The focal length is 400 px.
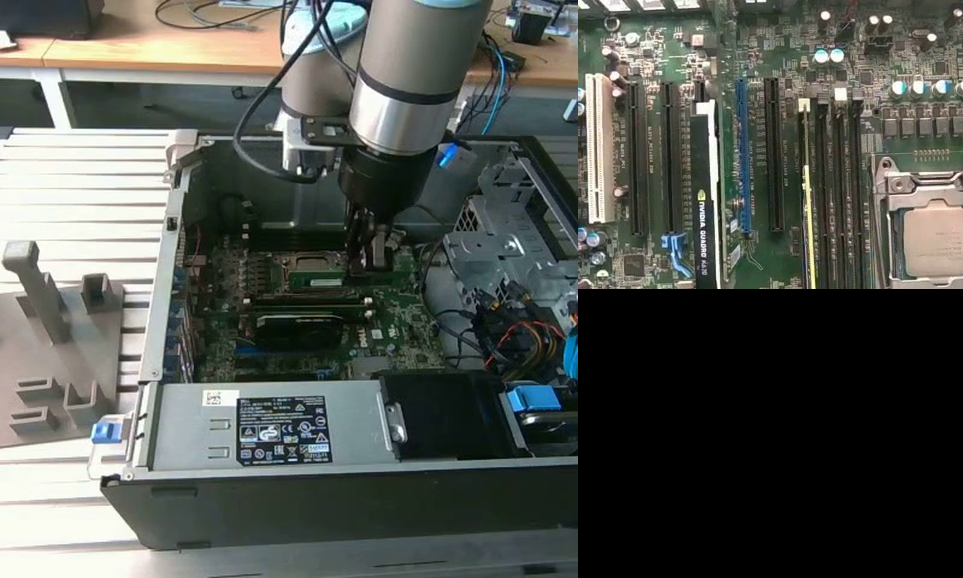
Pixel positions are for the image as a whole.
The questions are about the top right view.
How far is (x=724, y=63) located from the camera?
184 millimetres

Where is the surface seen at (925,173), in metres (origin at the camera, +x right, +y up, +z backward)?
(0.093, -0.017, -0.231)

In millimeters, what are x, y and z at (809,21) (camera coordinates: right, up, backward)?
(24, 75, -250)

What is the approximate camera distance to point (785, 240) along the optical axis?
235 millimetres

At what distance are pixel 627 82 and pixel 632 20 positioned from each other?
0.129ft

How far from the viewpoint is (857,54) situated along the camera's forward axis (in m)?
0.246

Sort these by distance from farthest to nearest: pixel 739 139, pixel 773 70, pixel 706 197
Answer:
pixel 773 70
pixel 739 139
pixel 706 197

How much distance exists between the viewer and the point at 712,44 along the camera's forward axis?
18.2cm

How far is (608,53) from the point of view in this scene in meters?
0.240

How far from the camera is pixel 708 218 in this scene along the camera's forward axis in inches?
6.65

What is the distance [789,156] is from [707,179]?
79mm

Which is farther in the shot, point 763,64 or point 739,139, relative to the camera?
point 763,64

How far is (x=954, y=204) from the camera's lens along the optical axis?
22.7cm

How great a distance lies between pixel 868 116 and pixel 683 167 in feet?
0.380

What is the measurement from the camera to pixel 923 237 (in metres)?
0.225

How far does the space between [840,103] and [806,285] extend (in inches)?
4.24

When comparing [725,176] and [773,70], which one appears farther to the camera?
[773,70]
